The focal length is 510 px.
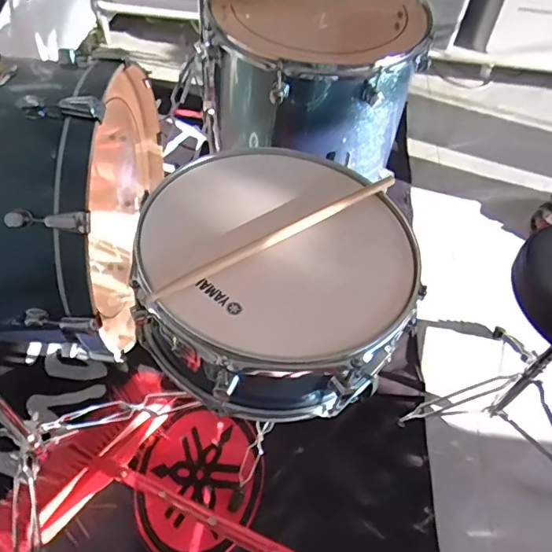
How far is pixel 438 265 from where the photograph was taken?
1.69m

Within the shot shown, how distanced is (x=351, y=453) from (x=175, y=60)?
149.4cm

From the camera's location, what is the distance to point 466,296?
1.69 m

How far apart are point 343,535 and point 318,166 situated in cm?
69.6

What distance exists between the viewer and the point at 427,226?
1613 mm

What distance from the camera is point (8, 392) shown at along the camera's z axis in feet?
3.65

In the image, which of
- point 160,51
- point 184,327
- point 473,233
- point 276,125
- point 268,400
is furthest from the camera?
point 160,51

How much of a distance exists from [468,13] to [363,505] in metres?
1.52

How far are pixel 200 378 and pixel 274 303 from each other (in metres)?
0.15

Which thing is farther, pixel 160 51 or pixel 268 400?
pixel 160 51

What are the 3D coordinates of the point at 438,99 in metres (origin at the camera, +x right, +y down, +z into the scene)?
(0.569, -0.618, 1.794)

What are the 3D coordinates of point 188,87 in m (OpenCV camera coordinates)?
(-0.252, -0.540, 1.470)

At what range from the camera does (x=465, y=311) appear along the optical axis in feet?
5.66

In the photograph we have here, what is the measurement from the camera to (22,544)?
759 millimetres

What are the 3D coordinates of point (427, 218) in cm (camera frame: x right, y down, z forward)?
(47.1, -18.0, 159.3)

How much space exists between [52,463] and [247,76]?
2.579ft

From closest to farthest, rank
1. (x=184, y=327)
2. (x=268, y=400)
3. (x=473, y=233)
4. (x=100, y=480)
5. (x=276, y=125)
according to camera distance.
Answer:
(x=184, y=327)
(x=268, y=400)
(x=100, y=480)
(x=276, y=125)
(x=473, y=233)

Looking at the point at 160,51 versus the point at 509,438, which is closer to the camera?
the point at 509,438

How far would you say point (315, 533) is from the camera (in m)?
0.98

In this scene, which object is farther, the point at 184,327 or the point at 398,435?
the point at 398,435

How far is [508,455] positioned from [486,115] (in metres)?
1.22

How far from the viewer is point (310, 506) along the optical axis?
1001 mm

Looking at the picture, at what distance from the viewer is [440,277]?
170.8 cm
